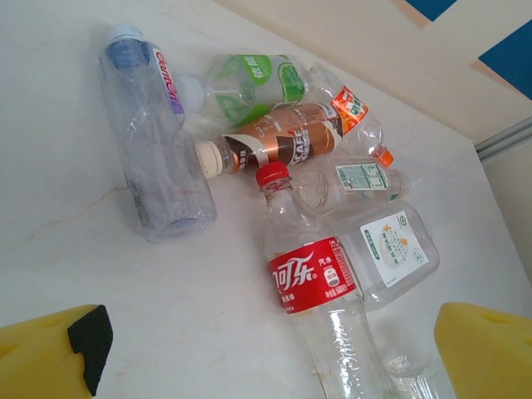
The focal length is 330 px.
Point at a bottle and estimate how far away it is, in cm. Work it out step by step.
Pixel: (167, 183)
Endpoints: (117, 140), (183, 121)
Apparent size = √((183 − 117)² + (140 − 121)²) = 69 px
True size ≈ 5.2 cm
Depth = focal length × true size ÷ apparent size = 330 × 5.2 ÷ 69 = 24.9 cm
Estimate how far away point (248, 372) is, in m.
0.247
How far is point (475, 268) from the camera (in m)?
0.500
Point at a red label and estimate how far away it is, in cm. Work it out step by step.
Pixel: (312, 276)
Endpoints: (277, 287), (347, 262)
Apparent size = √((347 − 277)² + (287 − 262)²) = 74 px
True size ≈ 6.0 cm
Depth = focal length × true size ÷ apparent size = 330 × 6.0 ÷ 74 = 26.8 cm
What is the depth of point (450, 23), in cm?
47.1
